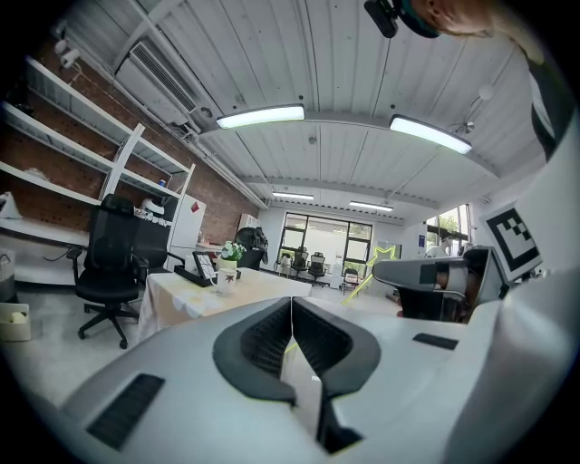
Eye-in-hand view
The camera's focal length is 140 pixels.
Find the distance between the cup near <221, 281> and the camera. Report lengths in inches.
19.7 in
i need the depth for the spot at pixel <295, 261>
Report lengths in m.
4.841 m
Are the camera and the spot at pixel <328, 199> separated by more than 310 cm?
yes
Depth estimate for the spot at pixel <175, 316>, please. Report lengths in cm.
32.9 cm
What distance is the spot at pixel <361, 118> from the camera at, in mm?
1326 mm
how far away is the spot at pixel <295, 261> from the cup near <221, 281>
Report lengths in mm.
4455 mm
